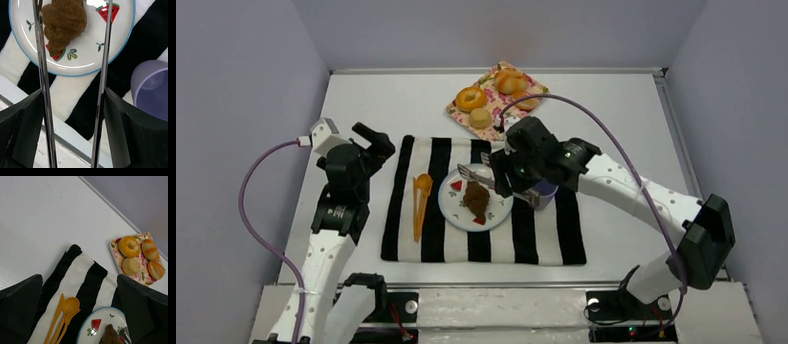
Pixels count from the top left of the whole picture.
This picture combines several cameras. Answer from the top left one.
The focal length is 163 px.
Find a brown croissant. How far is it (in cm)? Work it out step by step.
Pixel: (64, 16)
Endpoints: (42, 19), (85, 13)
Apparent size = sqrt((85 - 42)^2 + (19 - 13)^2) = 43 px
True size ≈ 6.3 cm
Depth = focal length * true size / apparent size = 163 * 6.3 / 43 = 23.9 cm
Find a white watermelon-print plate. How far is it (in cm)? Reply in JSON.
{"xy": [120, 32], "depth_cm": 25.5}
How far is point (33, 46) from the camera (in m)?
0.290
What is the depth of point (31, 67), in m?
0.309
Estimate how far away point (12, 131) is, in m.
0.076
